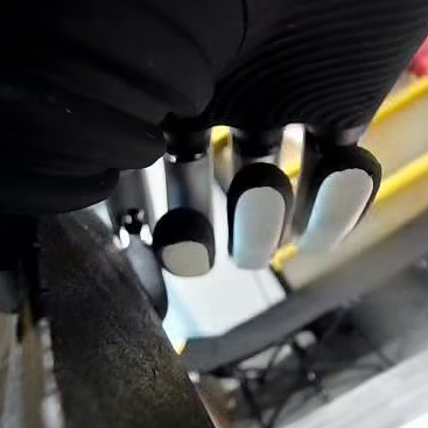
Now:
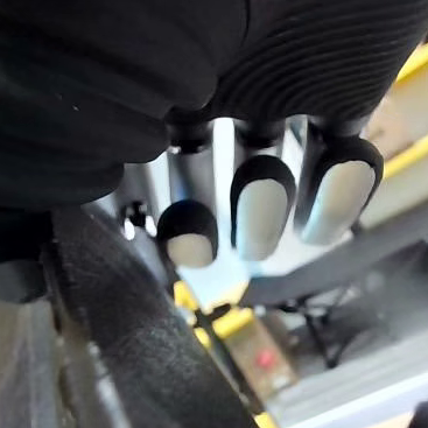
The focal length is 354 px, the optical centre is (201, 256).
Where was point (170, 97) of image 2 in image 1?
on the gripper
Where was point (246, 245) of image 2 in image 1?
moved
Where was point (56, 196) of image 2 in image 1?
on the gripper
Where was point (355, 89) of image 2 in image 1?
on the gripper
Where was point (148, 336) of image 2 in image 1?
on the gripper
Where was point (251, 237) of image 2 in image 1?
moved
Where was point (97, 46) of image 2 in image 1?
on the gripper
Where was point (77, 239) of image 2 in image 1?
on the gripper
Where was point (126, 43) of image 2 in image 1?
on the gripper
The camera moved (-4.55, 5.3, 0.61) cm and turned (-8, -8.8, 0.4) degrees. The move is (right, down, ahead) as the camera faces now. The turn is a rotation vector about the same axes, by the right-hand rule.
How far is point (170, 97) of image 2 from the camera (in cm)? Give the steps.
Match in image 1: it moves with the camera, so can't triangulate
Depth ≈ 6.3 cm
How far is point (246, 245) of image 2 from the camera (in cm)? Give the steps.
Match in image 1: it moved, so can't triangulate
Depth ≈ 12.3 cm
